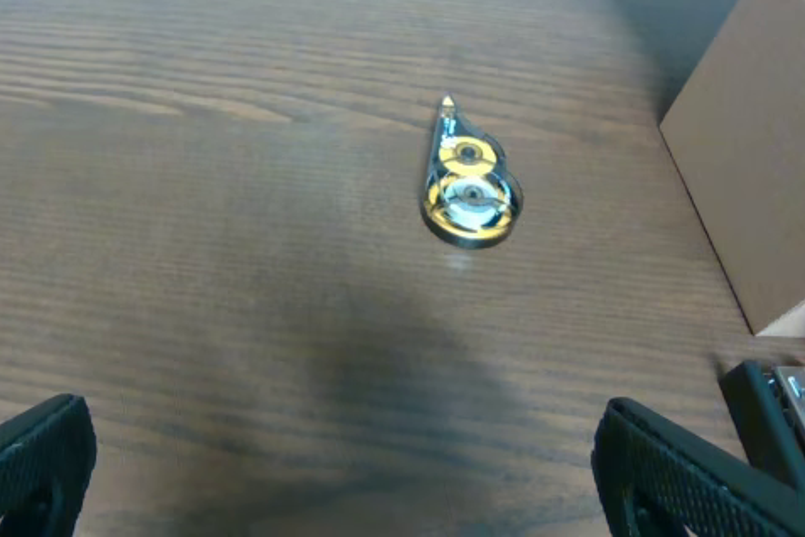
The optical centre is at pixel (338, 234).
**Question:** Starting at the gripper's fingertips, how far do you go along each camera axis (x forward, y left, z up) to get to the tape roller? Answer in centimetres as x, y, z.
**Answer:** (16.2, -6.3, 5.1)

